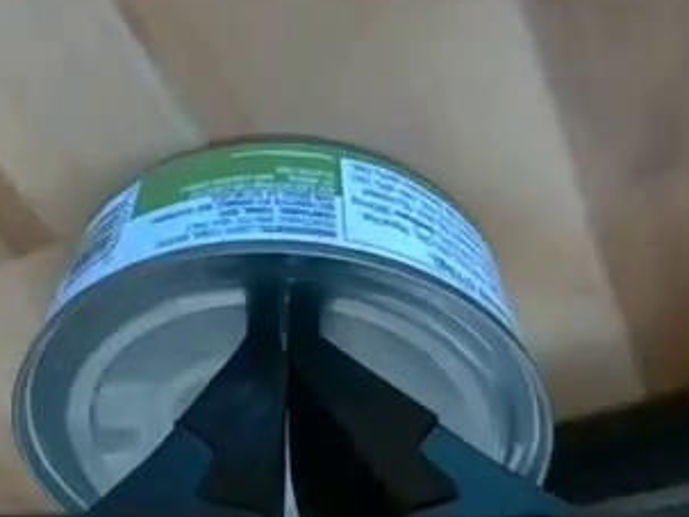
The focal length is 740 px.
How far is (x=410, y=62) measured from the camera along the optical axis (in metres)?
0.109

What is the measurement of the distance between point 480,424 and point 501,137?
44 millimetres

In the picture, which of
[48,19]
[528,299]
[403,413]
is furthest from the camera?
[528,299]

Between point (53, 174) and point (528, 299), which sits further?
point (528, 299)

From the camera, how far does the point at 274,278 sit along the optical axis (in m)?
0.098

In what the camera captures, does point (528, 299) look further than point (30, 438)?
Yes

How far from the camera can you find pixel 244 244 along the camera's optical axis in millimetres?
94

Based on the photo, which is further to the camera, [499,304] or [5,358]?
[5,358]

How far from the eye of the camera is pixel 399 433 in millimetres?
74

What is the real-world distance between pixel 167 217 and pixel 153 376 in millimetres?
26

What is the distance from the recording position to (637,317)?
5.65 inches

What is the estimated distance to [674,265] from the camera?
0.136 meters

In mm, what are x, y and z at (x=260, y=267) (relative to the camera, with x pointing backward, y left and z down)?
(-97, 11, 1)

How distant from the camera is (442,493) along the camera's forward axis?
0.210 feet

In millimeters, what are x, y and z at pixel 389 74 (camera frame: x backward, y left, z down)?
(-110, -6, -27)

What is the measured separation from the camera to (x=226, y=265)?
0.096 metres

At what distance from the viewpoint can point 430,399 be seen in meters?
0.115

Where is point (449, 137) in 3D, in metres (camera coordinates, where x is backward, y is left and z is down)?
(-0.118, -0.016, -0.019)

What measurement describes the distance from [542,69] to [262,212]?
0.046 meters

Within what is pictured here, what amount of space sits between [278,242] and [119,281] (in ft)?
0.073

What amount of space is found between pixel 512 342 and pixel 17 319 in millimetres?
92

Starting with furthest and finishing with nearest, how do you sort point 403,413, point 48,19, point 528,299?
point 528,299
point 48,19
point 403,413
